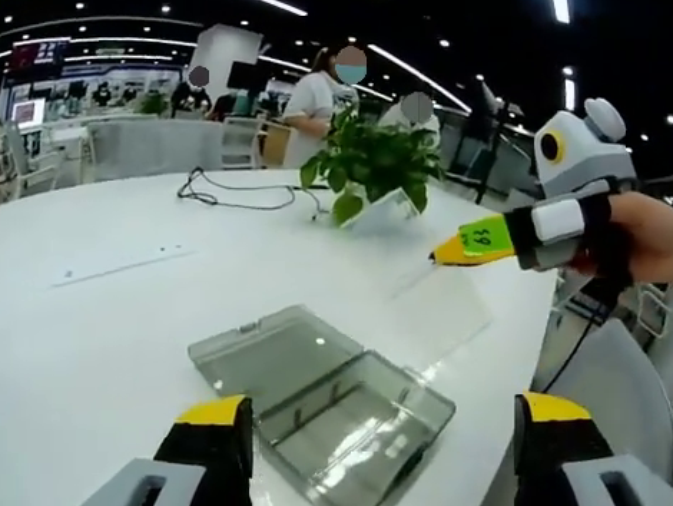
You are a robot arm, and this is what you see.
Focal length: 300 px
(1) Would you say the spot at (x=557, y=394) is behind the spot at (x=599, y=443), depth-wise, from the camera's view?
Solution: yes
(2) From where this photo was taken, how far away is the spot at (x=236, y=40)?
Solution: 172.0in
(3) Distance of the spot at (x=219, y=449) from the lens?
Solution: 2.8in
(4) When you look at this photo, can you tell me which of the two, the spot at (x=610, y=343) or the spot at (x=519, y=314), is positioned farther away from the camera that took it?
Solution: the spot at (x=519, y=314)
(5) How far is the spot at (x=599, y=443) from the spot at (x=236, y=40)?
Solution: 244.4in
